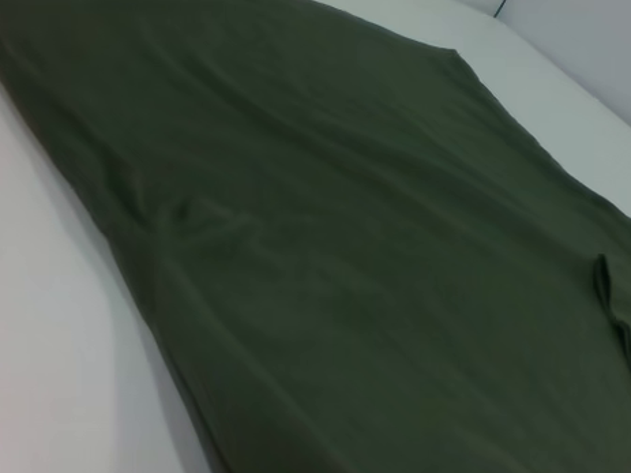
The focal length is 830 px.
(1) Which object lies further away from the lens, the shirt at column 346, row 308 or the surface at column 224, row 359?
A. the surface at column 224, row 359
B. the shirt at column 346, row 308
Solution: B
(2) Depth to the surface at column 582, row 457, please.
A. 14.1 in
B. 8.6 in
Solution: A
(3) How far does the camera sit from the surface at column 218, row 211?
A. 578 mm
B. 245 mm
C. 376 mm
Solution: C
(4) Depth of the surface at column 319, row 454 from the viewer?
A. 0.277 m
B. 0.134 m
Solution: A
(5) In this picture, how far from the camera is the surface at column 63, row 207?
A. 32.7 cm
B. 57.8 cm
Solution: A
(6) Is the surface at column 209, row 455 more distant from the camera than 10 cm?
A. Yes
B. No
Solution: A
